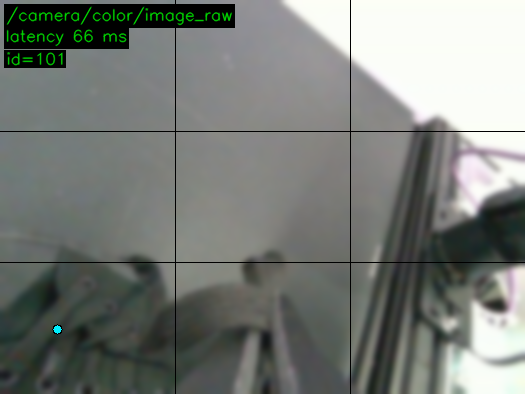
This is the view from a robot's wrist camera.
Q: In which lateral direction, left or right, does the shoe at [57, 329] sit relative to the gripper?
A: left
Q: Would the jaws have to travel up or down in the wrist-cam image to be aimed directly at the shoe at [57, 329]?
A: down
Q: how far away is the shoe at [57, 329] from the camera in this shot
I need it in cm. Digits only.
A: 14.5
